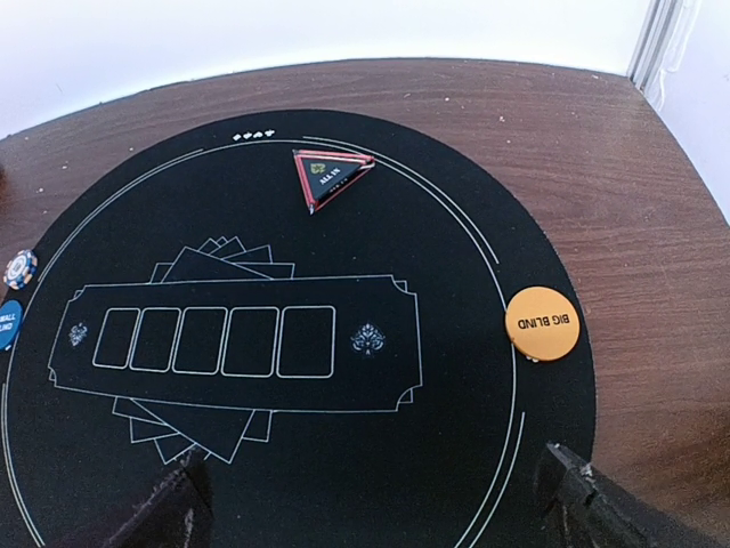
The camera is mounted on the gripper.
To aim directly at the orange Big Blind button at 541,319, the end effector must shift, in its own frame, down.
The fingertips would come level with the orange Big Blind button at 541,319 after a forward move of 0.126 meters.
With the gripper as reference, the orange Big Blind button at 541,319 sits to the right.
